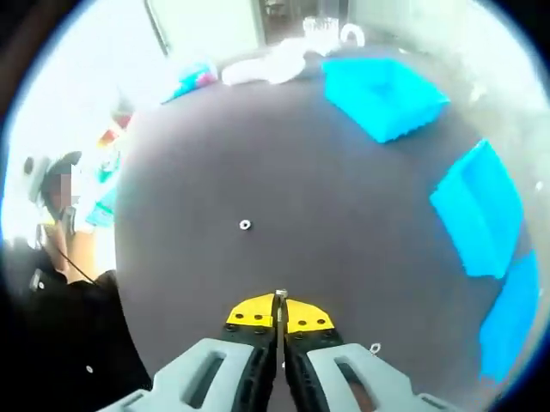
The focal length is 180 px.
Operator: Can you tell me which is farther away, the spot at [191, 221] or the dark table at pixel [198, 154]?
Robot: the dark table at pixel [198, 154]
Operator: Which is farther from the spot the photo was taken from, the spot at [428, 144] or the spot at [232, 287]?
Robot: the spot at [428, 144]
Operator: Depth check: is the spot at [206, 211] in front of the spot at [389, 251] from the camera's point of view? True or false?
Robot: false
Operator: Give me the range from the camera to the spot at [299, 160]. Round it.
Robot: 18 cm
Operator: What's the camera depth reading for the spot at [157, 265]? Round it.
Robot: 15 cm
